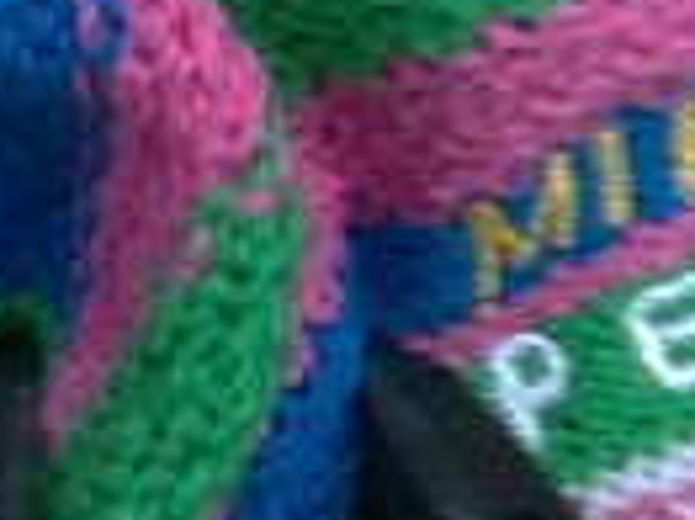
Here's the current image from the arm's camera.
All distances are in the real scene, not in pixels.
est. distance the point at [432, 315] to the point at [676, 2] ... 2.9 cm
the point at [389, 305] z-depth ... 9.9 cm
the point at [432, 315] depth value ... 9.9 cm
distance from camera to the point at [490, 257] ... 10.0 cm
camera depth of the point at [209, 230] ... 8.0 cm
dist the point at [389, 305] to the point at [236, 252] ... 2.1 cm
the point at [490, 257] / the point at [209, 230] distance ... 2.8 cm
